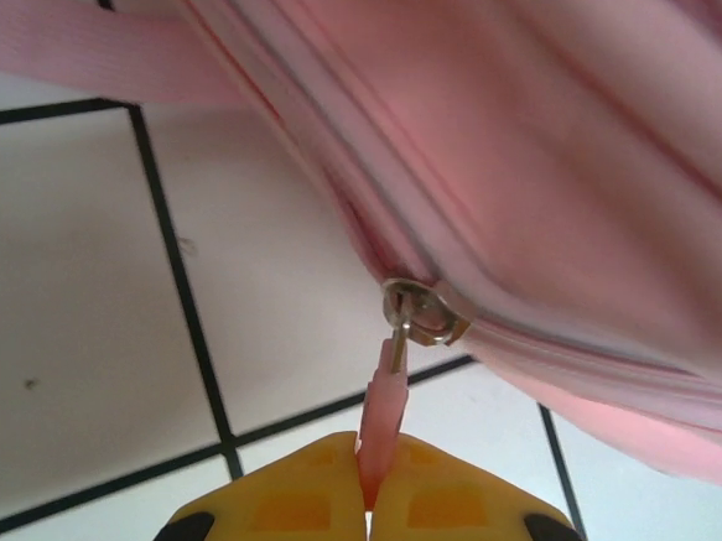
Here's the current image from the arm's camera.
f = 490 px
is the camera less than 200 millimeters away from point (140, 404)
yes
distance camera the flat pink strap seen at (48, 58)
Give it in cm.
13.1
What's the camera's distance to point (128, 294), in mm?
130
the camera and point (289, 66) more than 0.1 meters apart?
yes
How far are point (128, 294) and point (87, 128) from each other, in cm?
4.7
